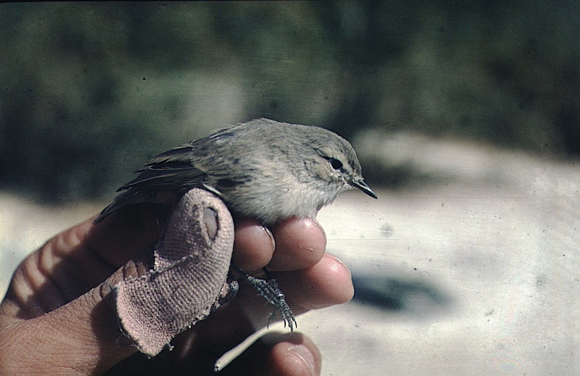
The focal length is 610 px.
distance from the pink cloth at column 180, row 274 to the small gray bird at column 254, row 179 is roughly 3.9 centimeters
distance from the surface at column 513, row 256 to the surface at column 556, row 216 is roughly 2.8 centimeters
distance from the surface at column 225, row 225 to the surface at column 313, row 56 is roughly 13.7 centimeters
